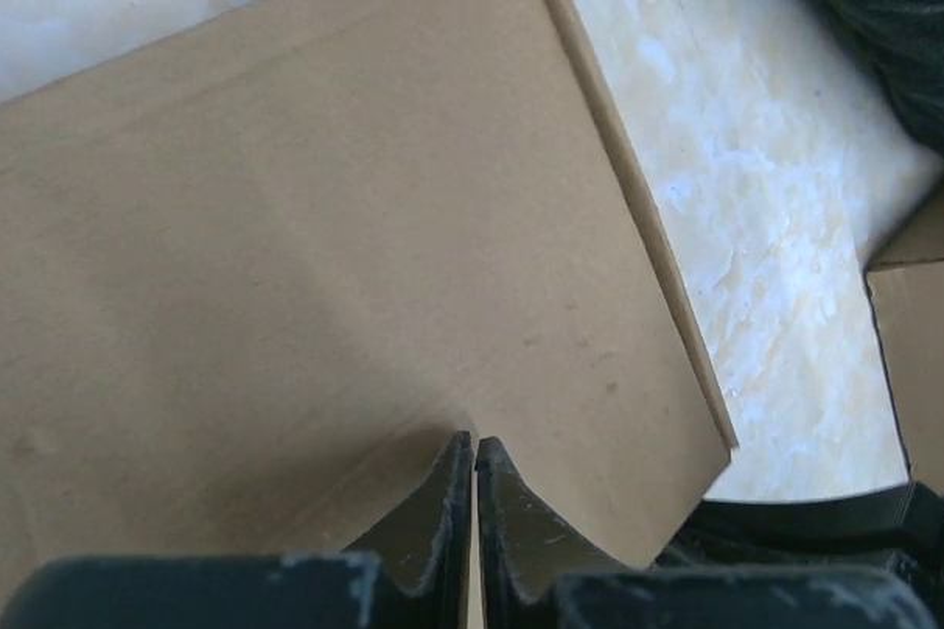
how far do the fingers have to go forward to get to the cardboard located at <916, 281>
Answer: roughly 7.7 inches
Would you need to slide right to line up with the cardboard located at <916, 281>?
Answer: yes
